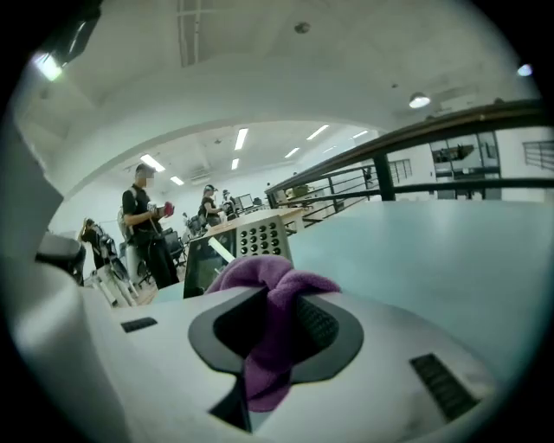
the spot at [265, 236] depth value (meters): 0.157
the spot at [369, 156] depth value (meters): 0.508
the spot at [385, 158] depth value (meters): 0.451
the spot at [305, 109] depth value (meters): 2.004
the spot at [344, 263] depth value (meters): 0.197
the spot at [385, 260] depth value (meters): 0.160
